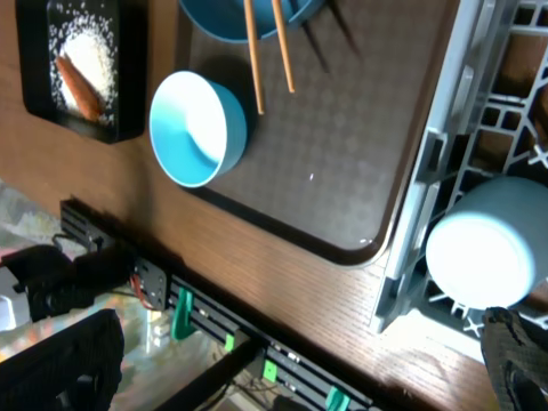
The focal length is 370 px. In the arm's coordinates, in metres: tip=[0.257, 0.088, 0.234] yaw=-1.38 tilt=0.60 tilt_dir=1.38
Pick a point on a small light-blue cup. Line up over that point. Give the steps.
Small light-blue cup: at (198, 125)
Where the gripper would land: (456, 195)
Error right in the image ≈ -0.293 m
Error up in the image ≈ 0.051 m
Image right, in the arm's axes = (cos(yaw), sin(yaw)) = (cos(-1.38), sin(-1.38)) = (0.190, -0.982)
Image up, in the arm's axes = (-sin(yaw), cos(yaw)) = (0.982, 0.190)
Move = error right · image right + error up · image up = -0.293 · (0.190, -0.982) + 0.051 · (0.982, 0.190) = (-0.006, 0.297) m
Goal = tip + move = (0.257, 0.088) + (-0.006, 0.297) = (0.251, 0.385) m
Length of the move = √((-0.006)² + 0.297²) = 0.297 m
Lined up already (within 0.02 m)? 0.297 ≥ 0.02, so no
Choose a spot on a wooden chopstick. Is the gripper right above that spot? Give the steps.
Wooden chopstick: at (283, 45)
Where the gripper would land: (456, 195)
Error right in the image ≈ -0.129 m
Error up in the image ≈ 0.114 m
Image right, in the arm's axes = (cos(yaw), sin(yaw)) = (cos(-1.38), sin(-1.38)) = (0.190, -0.982)
Image up, in the arm's axes = (-sin(yaw), cos(yaw)) = (0.982, 0.190)
Move = error right · image right + error up · image up = -0.129 · (0.190, -0.982) + 0.114 · (0.982, 0.190) = (0.087, 0.148) m
Goal = tip + move = (0.257, 0.088) + (0.087, 0.148) = (0.344, 0.236) m
Length of the move = √(0.087² + 0.148²) = 0.172 m
Lined up (within 0.02 m)? 0.172 ≥ 0.02, so no
